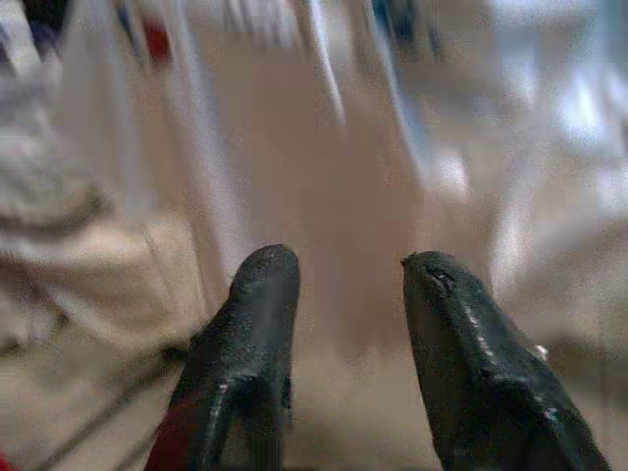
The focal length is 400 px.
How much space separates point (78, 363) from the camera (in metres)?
0.927

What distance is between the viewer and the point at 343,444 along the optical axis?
84.3cm

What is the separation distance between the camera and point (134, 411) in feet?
2.770

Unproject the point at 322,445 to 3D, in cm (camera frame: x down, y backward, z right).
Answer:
(43.7, -84.0, 1.0)

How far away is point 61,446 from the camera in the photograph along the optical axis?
2.623 feet

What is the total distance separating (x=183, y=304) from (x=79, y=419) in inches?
13.99

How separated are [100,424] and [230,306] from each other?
0.946 m

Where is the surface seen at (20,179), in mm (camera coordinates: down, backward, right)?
(-92, -603, -454)

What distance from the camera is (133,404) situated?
33.64 inches

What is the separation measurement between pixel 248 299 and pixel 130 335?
29.44 inches

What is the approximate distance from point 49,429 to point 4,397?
14.1 centimetres

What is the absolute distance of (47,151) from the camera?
0.595 metres

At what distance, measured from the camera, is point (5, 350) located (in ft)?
3.047

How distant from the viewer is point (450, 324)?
2.73 inches

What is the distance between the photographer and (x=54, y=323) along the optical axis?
878 mm

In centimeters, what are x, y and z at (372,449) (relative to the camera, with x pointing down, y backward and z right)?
(44.5, -83.9, 11.6)
